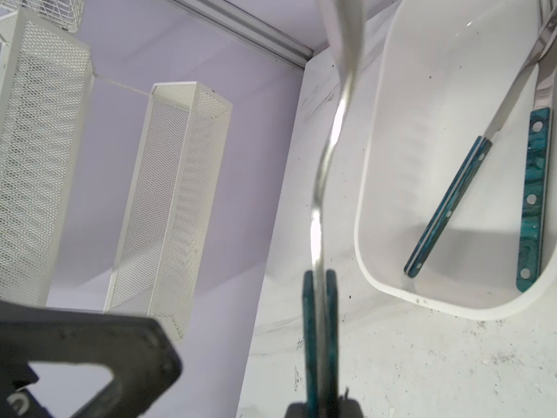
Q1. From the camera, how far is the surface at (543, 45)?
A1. About 22.2 centimeters.

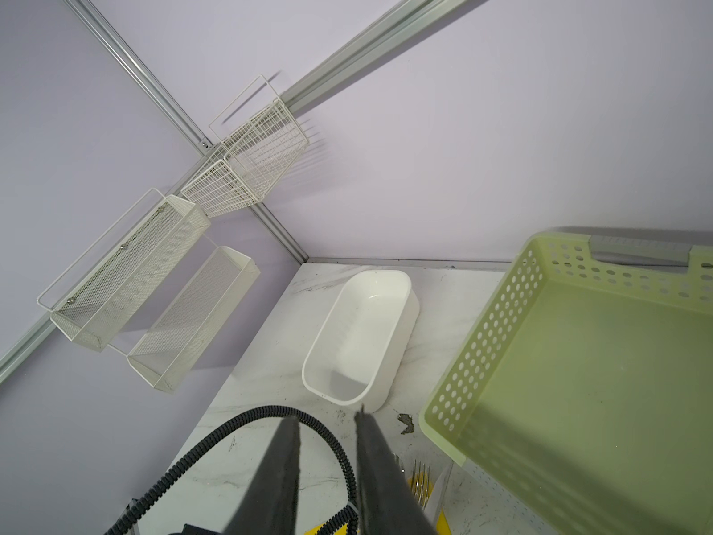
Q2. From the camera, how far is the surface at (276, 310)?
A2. About 85.4 centimeters.

